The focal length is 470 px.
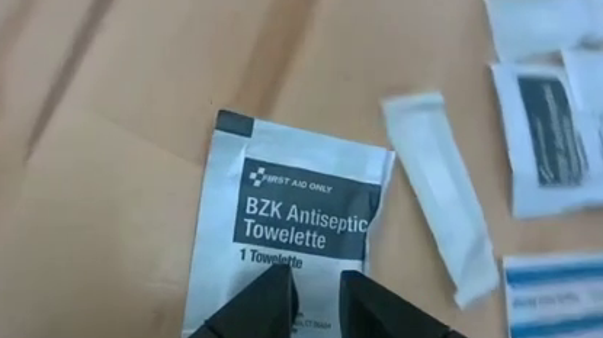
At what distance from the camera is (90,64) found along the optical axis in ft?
0.33

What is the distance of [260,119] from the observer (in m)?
0.11

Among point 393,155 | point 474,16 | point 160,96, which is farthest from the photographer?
point 474,16

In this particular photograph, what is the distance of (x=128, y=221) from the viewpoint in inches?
3.79

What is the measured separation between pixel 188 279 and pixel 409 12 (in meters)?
0.10

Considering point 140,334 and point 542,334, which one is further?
point 542,334

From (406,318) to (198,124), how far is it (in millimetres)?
61

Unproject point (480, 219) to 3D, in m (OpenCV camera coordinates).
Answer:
(0.051, 0.015, 0.140)

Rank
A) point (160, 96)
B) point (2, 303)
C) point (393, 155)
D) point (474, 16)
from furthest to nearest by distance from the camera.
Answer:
point (474, 16), point (393, 155), point (160, 96), point (2, 303)

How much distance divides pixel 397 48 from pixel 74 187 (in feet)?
0.31

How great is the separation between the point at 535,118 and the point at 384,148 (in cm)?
6.0

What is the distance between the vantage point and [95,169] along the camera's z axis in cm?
9.5

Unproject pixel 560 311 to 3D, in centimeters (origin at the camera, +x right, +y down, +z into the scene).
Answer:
(7.9, 4.4, 14.7)

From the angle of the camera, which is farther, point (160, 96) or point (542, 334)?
point (542, 334)

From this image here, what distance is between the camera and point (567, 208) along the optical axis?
15.7 centimetres

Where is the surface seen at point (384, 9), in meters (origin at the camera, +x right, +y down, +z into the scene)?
(0.023, -0.045, 0.139)

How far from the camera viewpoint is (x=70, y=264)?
0.09 meters

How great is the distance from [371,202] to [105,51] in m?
0.07

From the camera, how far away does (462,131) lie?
0.471 ft

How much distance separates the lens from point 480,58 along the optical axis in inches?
6.01

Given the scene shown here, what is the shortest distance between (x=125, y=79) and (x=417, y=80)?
0.265 feet

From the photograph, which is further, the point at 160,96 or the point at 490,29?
the point at 490,29

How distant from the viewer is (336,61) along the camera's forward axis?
128 millimetres
